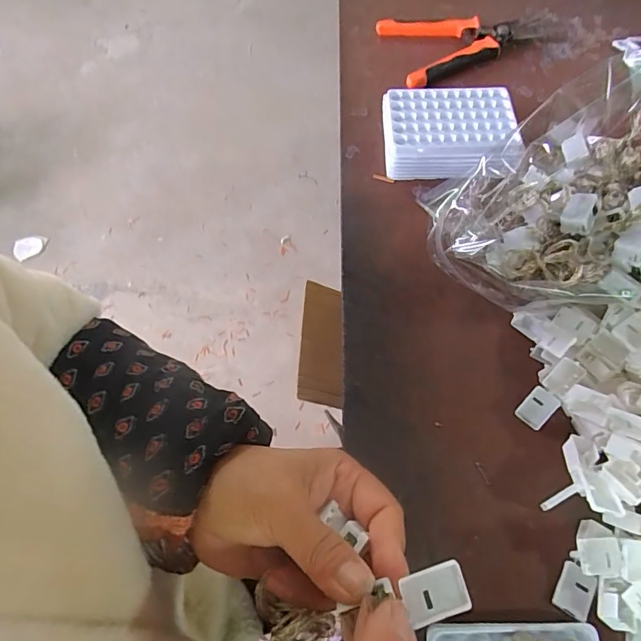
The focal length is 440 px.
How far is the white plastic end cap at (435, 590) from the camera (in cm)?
18.6
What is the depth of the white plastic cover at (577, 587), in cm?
26.1
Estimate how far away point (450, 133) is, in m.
0.414
